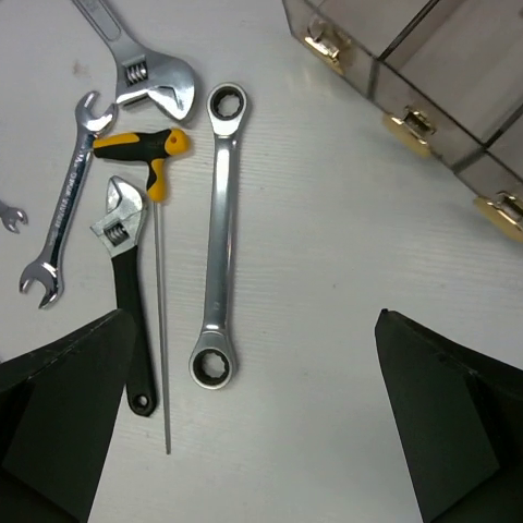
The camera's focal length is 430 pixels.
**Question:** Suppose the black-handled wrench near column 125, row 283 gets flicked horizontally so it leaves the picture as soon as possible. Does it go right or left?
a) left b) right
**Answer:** a

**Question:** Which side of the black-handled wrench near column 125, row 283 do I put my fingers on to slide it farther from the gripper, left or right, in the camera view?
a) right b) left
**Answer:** a

